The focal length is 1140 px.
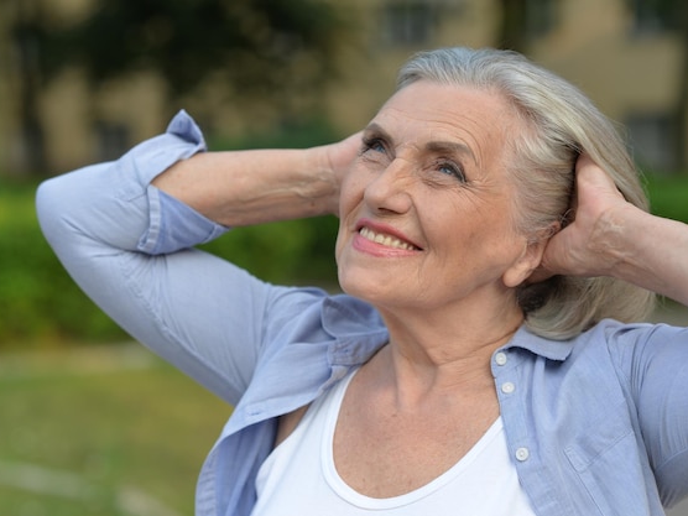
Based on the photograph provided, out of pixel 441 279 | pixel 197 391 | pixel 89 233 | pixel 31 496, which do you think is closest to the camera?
pixel 441 279

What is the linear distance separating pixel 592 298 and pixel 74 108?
86.4 ft

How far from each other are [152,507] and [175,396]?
2.28 m

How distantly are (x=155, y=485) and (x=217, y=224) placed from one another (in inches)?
144

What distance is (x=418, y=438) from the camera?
6.46 ft

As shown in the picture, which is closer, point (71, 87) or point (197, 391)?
point (197, 391)

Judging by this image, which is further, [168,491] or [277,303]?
[168,491]

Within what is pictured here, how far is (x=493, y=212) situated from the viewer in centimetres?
194

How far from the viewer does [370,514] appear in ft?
6.15

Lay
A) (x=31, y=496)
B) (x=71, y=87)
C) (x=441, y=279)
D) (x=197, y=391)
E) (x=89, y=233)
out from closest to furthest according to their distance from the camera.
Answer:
(x=441, y=279)
(x=89, y=233)
(x=31, y=496)
(x=197, y=391)
(x=71, y=87)

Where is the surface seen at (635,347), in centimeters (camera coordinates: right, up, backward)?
(48, -15, -188)

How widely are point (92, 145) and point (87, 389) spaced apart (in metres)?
20.4

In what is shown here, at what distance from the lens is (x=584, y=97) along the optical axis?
202cm

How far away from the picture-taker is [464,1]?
962 inches

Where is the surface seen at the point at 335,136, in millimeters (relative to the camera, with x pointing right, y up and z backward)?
(-102, 1535, -14398)

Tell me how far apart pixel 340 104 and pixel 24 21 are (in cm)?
699

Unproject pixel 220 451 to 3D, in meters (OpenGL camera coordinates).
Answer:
(-0.23, -0.36, -2.15)

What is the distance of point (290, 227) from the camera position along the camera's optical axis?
1026 cm

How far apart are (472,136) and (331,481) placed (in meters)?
0.64

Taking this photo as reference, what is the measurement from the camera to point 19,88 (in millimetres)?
23783

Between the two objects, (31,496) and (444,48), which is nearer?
(444,48)

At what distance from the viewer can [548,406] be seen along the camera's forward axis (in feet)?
6.14

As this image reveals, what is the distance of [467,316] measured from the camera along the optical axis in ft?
6.65
